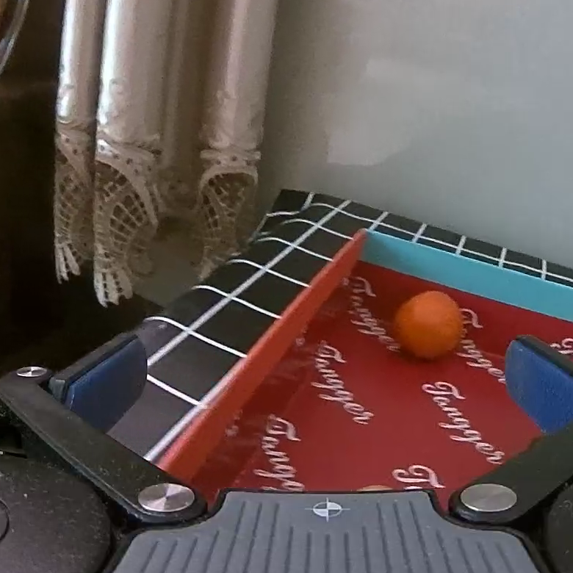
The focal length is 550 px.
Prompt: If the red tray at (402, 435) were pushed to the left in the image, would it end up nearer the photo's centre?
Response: Yes

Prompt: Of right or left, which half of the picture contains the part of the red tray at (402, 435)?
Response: Right

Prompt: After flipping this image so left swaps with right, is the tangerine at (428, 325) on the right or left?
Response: Left

